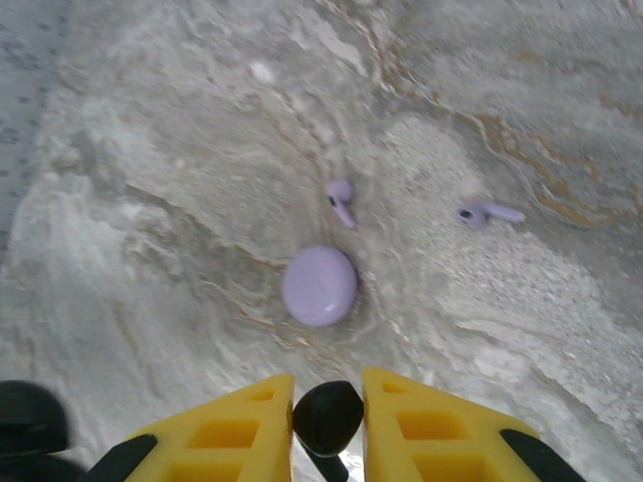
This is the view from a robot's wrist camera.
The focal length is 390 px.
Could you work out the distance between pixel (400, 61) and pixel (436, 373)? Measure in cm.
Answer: approx 18.8 centimeters
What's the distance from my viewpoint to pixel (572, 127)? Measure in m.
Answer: Pixel (572, 127) sits about 0.188 meters away.
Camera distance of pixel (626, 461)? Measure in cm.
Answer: That's 15.9 centimeters.
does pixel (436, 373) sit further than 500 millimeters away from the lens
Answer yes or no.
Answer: No.
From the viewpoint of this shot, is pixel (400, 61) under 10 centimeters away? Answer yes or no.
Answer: No.
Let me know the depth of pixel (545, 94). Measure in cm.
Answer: Estimated at 19.8 centimeters.
